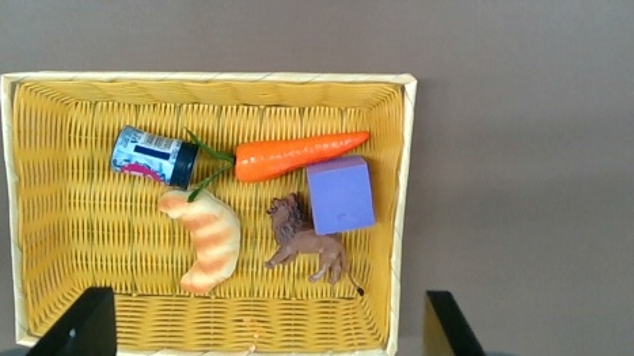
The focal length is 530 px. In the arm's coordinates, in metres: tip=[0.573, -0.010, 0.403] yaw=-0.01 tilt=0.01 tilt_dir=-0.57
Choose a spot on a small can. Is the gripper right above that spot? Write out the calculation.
Small can: at (163, 159)
Going straight down, the gripper lands at: (292, 121)
Offset right in the image ≈ -0.127 m
Offset up in the image ≈ -0.029 m
Image right, in the arm's axes = (cos(yaw), sin(yaw)) = (cos(-0.01), sin(-0.01)) = (1.000, -0.010)
Image up, in the arm's axes = (-sin(yaw), cos(yaw)) = (0.010, 1.000)
Move = offset right × image right + offset up × image up = -0.127 × (1.000, -0.010) + (-0.029) × (0.010, 1.000) = (-0.127, -0.028) m
Goal = tip + move = (0.573, -0.010) + (-0.127, -0.028) = (0.446, -0.038) m
Length of the move = √((-0.127)² + (-0.028)²) = 0.130 m
Lined up (within 0.02 m)? 0.130 ≥ 0.02, so no
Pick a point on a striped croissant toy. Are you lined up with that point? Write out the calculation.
Striped croissant toy: at (208, 218)
Going straight down, the gripper lands at: (292, 121)
Offset right in the image ≈ -0.088 m
Offset up in the image ≈ -0.093 m
Image right, in the arm's axes = (cos(yaw), sin(yaw)) = (cos(-0.01), sin(-0.01)) = (1.000, -0.010)
Image up, in the arm's axes = (-sin(yaw), cos(yaw)) = (0.010, 1.000)
Move = offset right × image right + offset up × image up = -0.088 × (1.000, -0.010) + (-0.093) × (0.010, 1.000) = (-0.089, -0.092) m
Goal = tip + move = (0.573, -0.010) + (-0.089, -0.092) = (0.484, -0.102) m
Length of the move = √((-0.089)² + (-0.092)²) = 0.128 m
Lined up (within 0.02 m)? 0.128 ≥ 0.02, so no
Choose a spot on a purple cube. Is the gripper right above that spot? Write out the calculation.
Purple cube: at (341, 197)
Going straight down, the gripper lands at: (292, 121)
Offset right in the image ≈ 0.047 m
Offset up in the image ≈ -0.068 m
Image right, in the arm's axes = (cos(yaw), sin(yaw)) = (cos(-0.01), sin(-0.01)) = (1.000, -0.010)
Image up, in the arm's axes = (-sin(yaw), cos(yaw)) = (0.010, 1.000)
Move = offset right × image right + offset up × image up = 0.047 × (1.000, -0.010) + (-0.068) × (0.010, 1.000) = (0.046, -0.068) m
Goal = tip + move = (0.573, -0.010) + (0.046, -0.068) = (0.619, -0.078) m
Length of the move = √(0.046² + (-0.068)²) = 0.082 m
Lined up (within 0.02 m)? 0.082 ≥ 0.02, so no
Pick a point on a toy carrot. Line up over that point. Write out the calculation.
Toy carrot: at (262, 159)
Going straight down, the gripper lands at: (292, 121)
Offset right in the image ≈ -0.031 m
Offset up in the image ≈ -0.033 m
Image right, in the arm's axes = (cos(yaw), sin(yaw)) = (cos(-0.01), sin(-0.01)) = (1.000, -0.010)
Image up, in the arm's axes = (-sin(yaw), cos(yaw)) = (0.010, 1.000)
Move = offset right × image right + offset up × image up = -0.031 × (1.000, -0.010) + (-0.033) × (0.010, 1.000) = (-0.031, -0.033) m
Goal = tip + move = (0.573, -0.010) + (-0.031, -0.033) = (0.542, -0.043) m
Length of the move = √((-0.031)² + (-0.033)²) = 0.045 m
Lined up before the move (within 0.02 m)? 0.045 ≥ 0.02, so no
